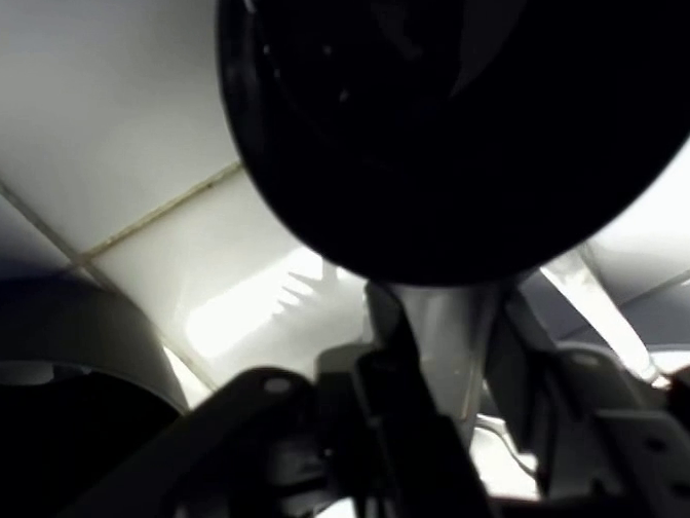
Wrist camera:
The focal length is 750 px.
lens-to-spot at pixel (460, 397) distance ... 17.2 cm
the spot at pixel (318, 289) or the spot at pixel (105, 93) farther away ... the spot at pixel (318, 289)
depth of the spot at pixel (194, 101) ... 16.5 cm
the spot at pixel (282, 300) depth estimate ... 20.8 cm
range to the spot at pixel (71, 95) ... 15.8 cm
